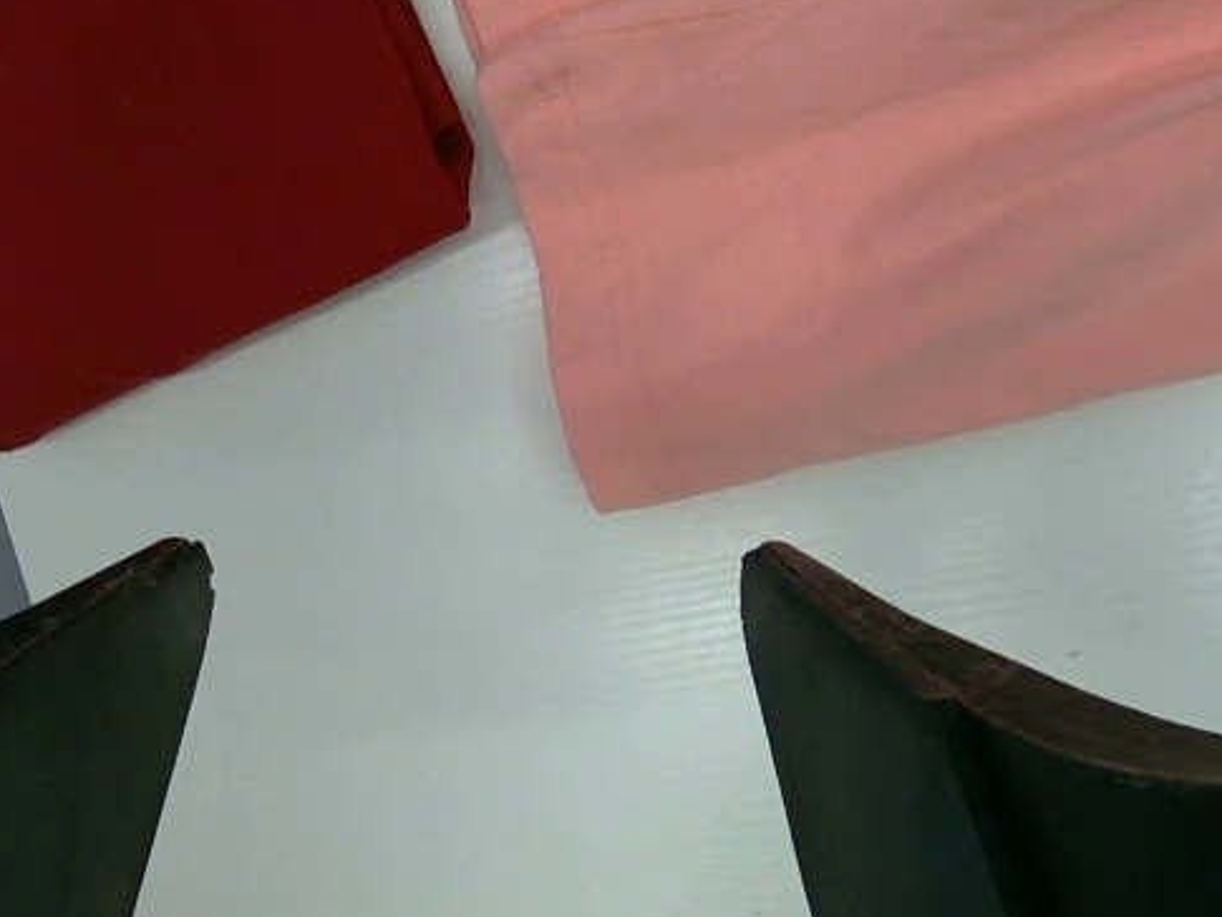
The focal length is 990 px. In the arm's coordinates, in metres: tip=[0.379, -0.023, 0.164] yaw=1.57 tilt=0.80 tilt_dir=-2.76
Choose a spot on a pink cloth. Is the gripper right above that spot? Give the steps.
Pink cloth: at (905, 144)
Going straight down, the gripper lands at: (654, 432)
Offset right in the image ≈ 0.060 m
Offset up in the image ≈ 0.073 m
Image right, in the arm's axes = (cos(yaw), sin(yaw)) = (cos(1.57), sin(1.57)) = (0.001, 1.000)
Image up, in the arm's axes = (-sin(yaw), cos(yaw)) = (-1.000, 0.001)
Move = offset right * image right + offset up * image up = 0.060 * (0.001, 1.000) + 0.073 * (-1.000, 0.001) = (-0.073, 0.060) m
Goal = tip + move = (0.379, -0.023) + (-0.073, 0.060) = (0.306, 0.037) m
Distance to move = sqrt((-0.073)^2 + 0.060^2) = 0.094 m
Lined up (within 0.02 m)? 0.094 >= 0.02, so no
